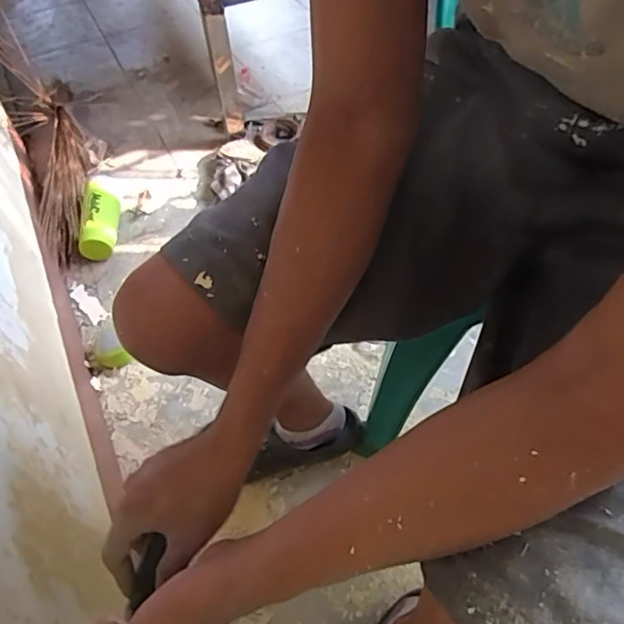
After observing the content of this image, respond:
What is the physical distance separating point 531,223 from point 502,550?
20.8cm

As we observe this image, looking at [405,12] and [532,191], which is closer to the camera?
[405,12]

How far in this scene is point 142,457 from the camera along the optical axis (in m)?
0.812

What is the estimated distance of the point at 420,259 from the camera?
16.13 inches

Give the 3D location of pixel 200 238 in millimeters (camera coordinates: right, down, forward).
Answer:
(-81, -54, 393)

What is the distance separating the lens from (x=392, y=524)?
25.8 cm

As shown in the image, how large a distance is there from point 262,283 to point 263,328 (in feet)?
0.107

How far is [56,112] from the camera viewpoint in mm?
1215

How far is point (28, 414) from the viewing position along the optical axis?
52.6cm

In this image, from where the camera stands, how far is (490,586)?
0.791 feet

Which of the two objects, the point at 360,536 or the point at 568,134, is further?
the point at 568,134

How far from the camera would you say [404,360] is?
60.8 centimetres

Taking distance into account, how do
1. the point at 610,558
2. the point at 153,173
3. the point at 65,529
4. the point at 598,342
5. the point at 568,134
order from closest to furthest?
the point at 598,342 → the point at 610,558 → the point at 568,134 → the point at 65,529 → the point at 153,173

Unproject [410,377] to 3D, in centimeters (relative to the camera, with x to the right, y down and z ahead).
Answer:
(11.4, 7.6, 62.4)

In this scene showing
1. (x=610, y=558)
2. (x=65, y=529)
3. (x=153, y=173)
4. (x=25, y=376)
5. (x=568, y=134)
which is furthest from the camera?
(x=153, y=173)

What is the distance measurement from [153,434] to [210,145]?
699mm

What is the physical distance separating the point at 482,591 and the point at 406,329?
0.224m

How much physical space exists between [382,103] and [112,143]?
3.552ft

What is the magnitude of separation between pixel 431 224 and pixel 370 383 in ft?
1.591

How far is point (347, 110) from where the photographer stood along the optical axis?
1.085 feet

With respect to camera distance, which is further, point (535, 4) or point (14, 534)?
point (14, 534)

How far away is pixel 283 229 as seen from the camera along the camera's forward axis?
0.361 m

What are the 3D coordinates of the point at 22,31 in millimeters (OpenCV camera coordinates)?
(-876, -848, 1623)
